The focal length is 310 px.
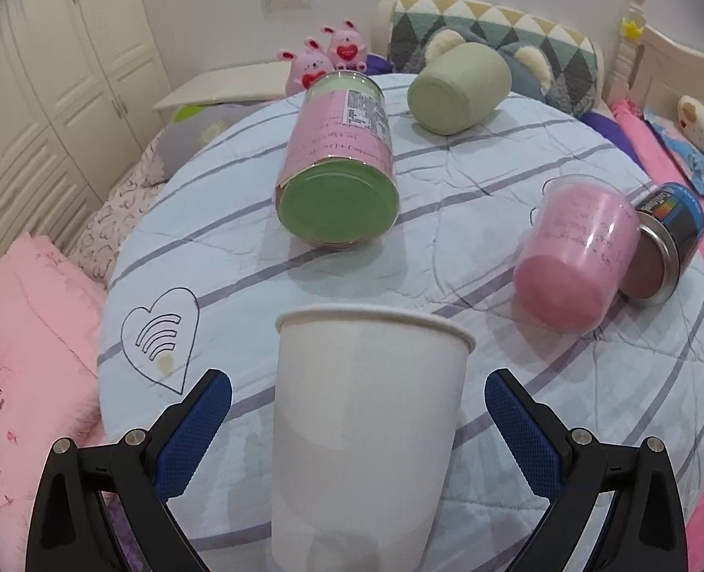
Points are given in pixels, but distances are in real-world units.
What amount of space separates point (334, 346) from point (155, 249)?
0.616ft

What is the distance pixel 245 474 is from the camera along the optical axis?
11.6 cm

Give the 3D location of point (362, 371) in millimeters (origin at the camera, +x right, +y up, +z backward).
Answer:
(3, -22, -77)

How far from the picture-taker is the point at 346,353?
7.9 centimetres

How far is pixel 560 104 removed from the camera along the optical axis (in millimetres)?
615

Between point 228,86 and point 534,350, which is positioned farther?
point 228,86

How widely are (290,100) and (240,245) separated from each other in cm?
22.4

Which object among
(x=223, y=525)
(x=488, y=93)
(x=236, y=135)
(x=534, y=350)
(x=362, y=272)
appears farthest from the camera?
(x=236, y=135)

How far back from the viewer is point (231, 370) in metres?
0.14

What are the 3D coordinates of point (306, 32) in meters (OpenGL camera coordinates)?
(-0.198, 1.076, -0.963)

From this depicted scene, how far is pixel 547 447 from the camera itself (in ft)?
0.20

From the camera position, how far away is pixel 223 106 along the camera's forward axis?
91.0 cm

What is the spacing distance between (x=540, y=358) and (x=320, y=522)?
0.13 meters

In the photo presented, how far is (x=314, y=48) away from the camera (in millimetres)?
492

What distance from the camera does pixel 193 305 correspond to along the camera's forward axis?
16.7 centimetres

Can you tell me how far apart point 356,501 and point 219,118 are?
1.11m

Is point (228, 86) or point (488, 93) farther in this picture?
point (228, 86)

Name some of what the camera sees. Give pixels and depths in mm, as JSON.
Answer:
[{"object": "round tabletop", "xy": [537, 155], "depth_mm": 225}, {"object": "pale green cup", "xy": [455, 88], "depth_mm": 201}, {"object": "green-based jar", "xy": [338, 165], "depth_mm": 134}, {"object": "white paper cup", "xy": [363, 434], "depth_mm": 72}]
